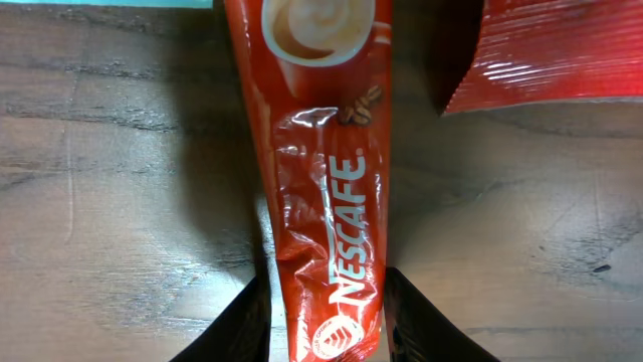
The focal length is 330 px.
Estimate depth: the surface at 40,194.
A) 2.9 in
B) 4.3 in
A) 2.9 in
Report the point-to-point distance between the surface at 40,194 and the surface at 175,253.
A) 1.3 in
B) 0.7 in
A) 1.3 in
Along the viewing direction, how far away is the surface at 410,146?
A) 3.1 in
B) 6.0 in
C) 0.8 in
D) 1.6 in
A) 3.1 in
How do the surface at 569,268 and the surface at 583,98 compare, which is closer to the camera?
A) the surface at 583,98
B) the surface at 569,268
A) the surface at 583,98
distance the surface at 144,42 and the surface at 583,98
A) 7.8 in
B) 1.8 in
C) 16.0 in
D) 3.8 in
D) 3.8 in
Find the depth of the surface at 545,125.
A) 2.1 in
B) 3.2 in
B) 3.2 in
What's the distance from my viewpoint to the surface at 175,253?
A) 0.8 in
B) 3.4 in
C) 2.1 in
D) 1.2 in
B) 3.4 in
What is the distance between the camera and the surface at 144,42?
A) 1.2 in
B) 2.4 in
B) 2.4 in
